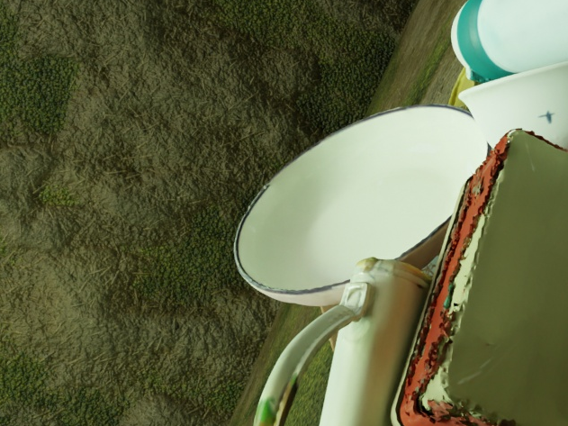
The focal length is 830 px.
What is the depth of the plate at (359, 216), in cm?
56.8
